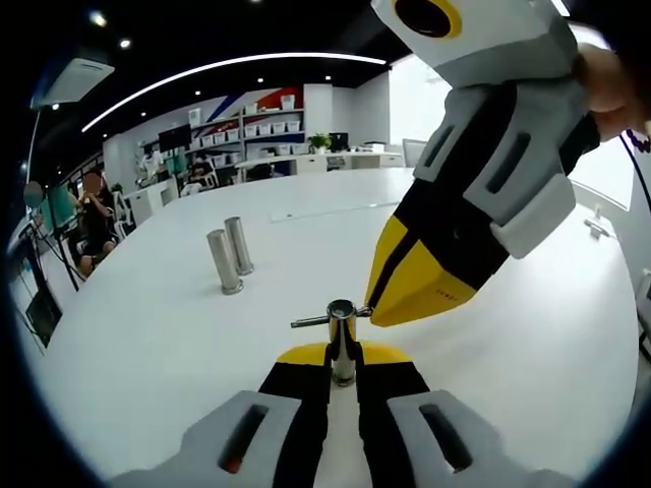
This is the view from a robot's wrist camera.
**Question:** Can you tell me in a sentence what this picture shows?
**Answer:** A wide-angle view of a white table where yellow-tipped grippers are handling a shiny metal cylinder and a thin metal rod, with a bright office-like room behind.

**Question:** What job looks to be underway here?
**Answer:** Two grippers seem to be fitting a thin metal rod through the top of a metal cylinder.

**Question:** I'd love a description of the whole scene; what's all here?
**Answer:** In the foreground, yellow, black and grey grippers work on a shiny metal cylinder with a thin rod at its top, while two more metal cylinders stand on the white table to the left. Behind the table is a room with shelves of white bins, cabinets, a green plant and a person sitting at the left. The ceiling is dark, with a long curved strip of light and several small spotlights.

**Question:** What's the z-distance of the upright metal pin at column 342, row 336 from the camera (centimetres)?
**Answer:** approx. 9.6 cm

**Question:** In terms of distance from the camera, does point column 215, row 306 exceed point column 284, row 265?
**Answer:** no

